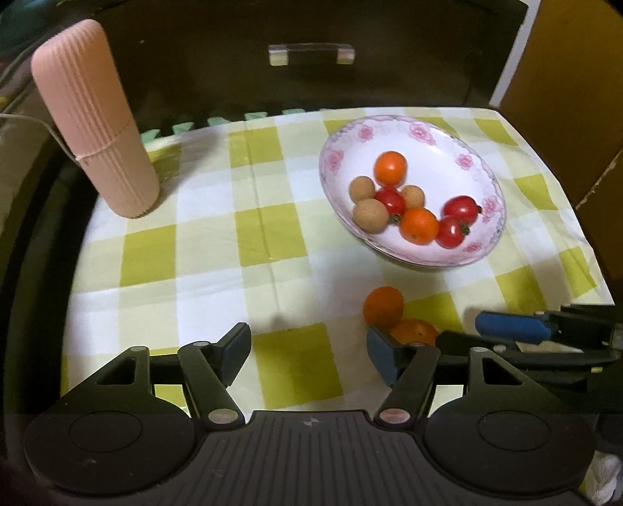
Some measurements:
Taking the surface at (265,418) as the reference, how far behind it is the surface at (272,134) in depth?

24.0 cm.

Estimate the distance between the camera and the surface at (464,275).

23.7 cm.

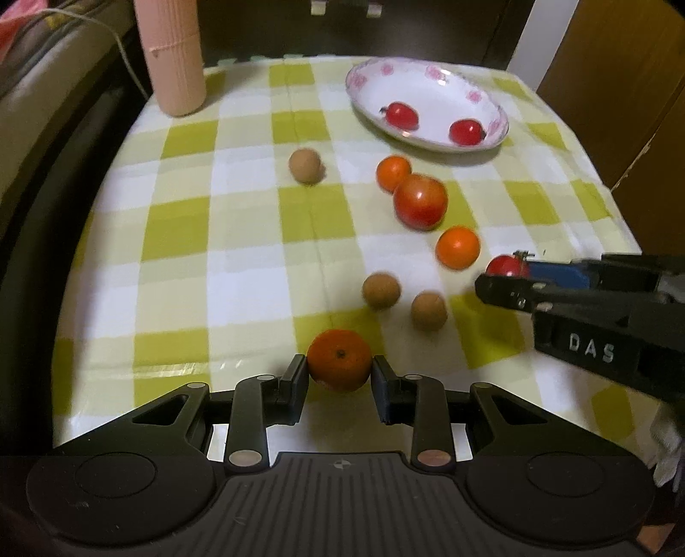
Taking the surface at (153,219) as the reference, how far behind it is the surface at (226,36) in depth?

8.6 cm.

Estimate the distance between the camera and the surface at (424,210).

22.3 cm.

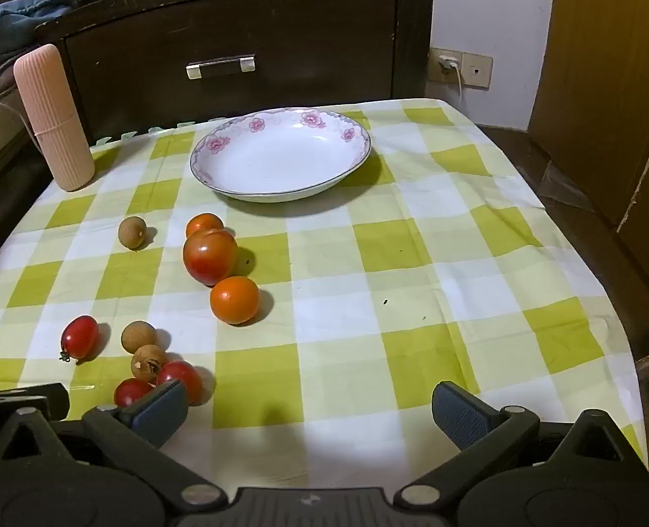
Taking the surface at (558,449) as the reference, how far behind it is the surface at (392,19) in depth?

34.3 cm.

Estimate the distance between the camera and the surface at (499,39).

75.0 cm.

